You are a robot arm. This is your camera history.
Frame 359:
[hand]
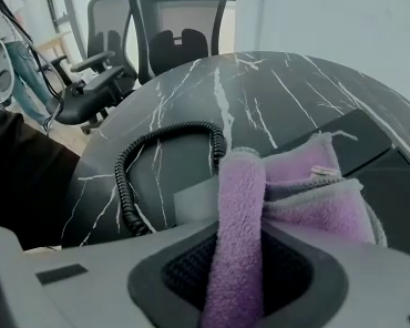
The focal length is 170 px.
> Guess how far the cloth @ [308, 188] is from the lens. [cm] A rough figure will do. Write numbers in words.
nine centimetres
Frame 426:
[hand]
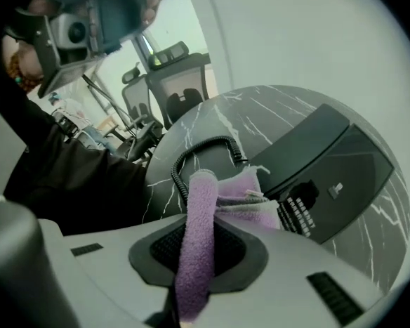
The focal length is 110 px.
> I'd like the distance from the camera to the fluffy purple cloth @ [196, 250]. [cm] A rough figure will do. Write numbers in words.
seven centimetres
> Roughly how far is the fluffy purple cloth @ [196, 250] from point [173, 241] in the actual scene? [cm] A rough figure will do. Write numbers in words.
two centimetres
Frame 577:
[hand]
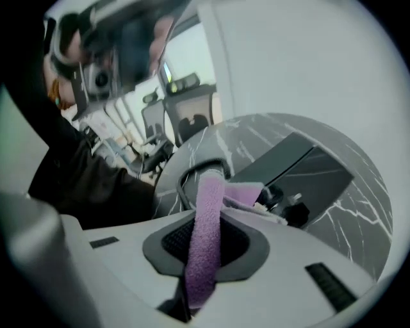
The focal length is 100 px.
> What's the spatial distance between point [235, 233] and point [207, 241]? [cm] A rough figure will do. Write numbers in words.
three centimetres
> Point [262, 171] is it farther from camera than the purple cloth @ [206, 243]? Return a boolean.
true
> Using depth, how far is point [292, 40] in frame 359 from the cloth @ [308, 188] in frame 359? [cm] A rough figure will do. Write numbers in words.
eighty centimetres
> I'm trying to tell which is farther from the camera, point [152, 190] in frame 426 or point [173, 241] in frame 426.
point [152, 190] in frame 426
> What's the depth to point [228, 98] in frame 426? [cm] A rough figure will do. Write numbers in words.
forty-one centimetres
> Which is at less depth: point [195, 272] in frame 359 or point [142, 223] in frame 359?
point [195, 272] in frame 359
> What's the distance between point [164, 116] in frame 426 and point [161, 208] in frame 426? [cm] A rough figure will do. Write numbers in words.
ninety-three centimetres
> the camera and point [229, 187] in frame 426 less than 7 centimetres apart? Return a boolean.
false
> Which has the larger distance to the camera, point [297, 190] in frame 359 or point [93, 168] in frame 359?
point [93, 168] in frame 359
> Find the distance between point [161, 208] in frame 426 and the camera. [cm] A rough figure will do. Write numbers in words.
eighteen centimetres
